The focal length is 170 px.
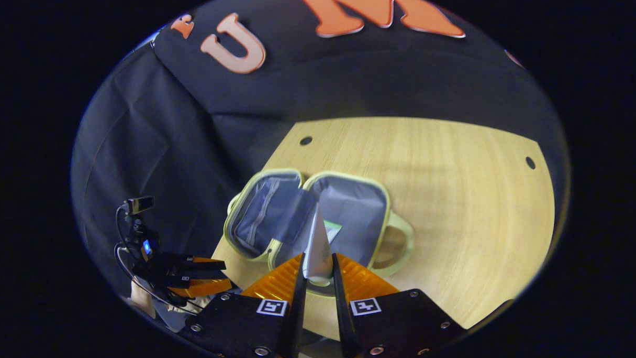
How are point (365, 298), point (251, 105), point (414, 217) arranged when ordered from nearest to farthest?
1. point (365, 298)
2. point (414, 217)
3. point (251, 105)

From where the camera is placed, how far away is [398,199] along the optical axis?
36.9 cm

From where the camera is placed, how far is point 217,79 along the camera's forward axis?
0.436 meters

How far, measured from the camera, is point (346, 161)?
0.517 meters

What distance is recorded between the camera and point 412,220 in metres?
0.323

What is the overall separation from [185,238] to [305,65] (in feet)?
4.230

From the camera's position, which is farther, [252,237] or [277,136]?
[277,136]

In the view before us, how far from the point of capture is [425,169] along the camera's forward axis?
37.5 cm

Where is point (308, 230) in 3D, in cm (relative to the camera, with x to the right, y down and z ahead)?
(-2.3, 14.6, 40.1)

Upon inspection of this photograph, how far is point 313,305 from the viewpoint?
0.934 feet

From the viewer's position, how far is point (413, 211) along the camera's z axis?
334 mm

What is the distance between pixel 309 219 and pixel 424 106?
0.508 metres

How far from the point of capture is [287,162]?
0.652 m

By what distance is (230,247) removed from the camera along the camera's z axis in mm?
493

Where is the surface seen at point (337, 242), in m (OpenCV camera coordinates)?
(0.046, 0.166, 0.360)

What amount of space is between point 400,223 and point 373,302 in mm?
272

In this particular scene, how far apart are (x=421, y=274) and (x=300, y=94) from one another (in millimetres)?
690

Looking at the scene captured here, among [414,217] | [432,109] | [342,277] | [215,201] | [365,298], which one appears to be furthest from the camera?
[215,201]

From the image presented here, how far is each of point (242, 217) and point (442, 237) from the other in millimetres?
548

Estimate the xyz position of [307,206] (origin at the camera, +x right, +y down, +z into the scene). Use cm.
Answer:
(-2.6, 8.0, 42.1)

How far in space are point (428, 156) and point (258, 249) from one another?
53.9 centimetres

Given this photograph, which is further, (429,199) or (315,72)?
(315,72)

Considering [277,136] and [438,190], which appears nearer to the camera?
[438,190]
